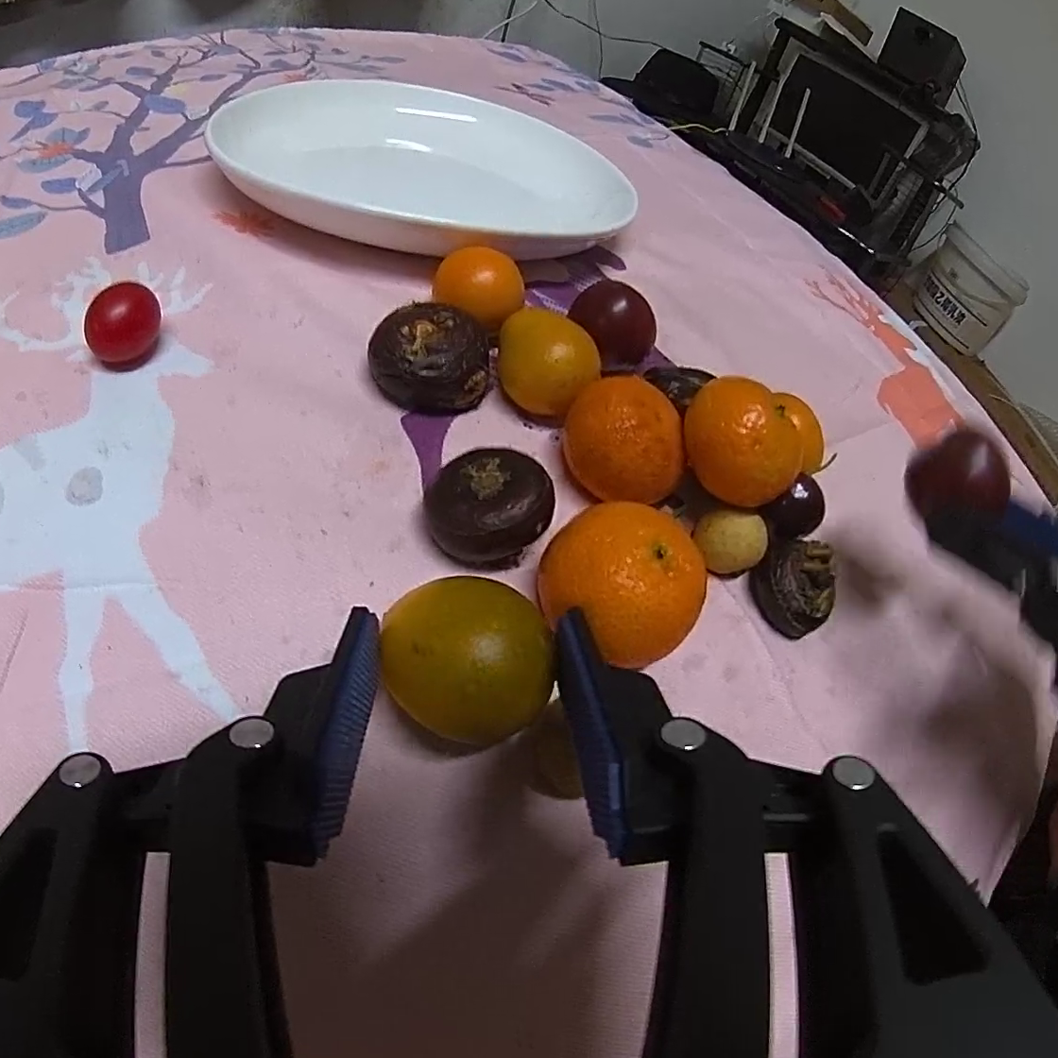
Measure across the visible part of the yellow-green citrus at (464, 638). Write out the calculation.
Real size: about 3.7 cm
Edge pixels: (460, 575), (472, 748)
Apparent size = sqrt((472 - 460)^2 + (748 - 575)^2) = 173 px
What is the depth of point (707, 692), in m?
0.155
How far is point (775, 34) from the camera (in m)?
1.086
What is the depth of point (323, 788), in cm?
6.8
